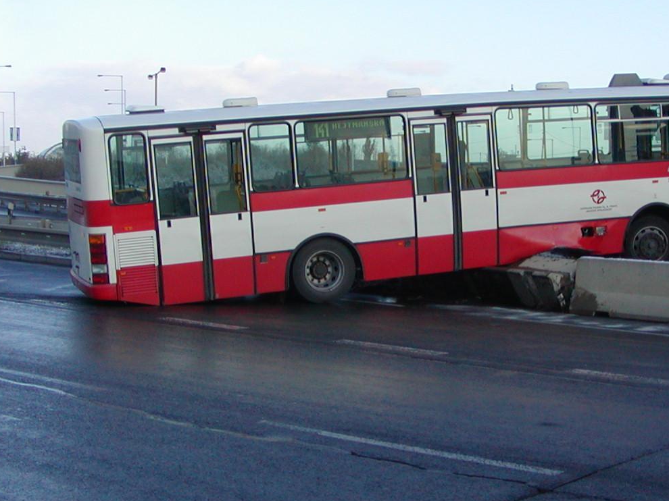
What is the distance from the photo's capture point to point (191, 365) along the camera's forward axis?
12276 mm

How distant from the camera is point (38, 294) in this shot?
19.8 meters

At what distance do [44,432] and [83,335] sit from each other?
5742 mm

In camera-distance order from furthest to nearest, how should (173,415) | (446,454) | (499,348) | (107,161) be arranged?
(107,161) > (499,348) > (173,415) > (446,454)

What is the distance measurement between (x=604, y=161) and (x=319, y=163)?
4855 mm

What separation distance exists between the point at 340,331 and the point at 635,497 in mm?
8245

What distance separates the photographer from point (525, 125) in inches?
723

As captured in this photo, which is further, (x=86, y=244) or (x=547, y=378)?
(x=86, y=244)

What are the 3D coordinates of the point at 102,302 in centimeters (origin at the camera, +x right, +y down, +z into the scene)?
(-377, 85, 1842)

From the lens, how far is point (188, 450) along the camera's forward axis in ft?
27.7

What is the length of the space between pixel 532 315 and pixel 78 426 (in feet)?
28.7

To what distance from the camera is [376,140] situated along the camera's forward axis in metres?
17.9

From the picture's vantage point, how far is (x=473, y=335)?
14.4 m

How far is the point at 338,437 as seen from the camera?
8.77 m

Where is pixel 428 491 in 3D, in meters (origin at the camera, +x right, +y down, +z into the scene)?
(0.61, 1.57, 7.23)

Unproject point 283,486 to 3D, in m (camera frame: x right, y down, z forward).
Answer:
(-0.33, 1.56, 7.38)

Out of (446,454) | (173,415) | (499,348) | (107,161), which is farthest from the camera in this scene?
(107,161)

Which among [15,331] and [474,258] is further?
[474,258]

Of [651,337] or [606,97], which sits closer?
[651,337]

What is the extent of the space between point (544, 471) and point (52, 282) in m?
15.9

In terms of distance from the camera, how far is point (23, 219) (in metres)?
42.7

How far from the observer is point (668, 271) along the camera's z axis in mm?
15537

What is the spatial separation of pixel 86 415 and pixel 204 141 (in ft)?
26.9
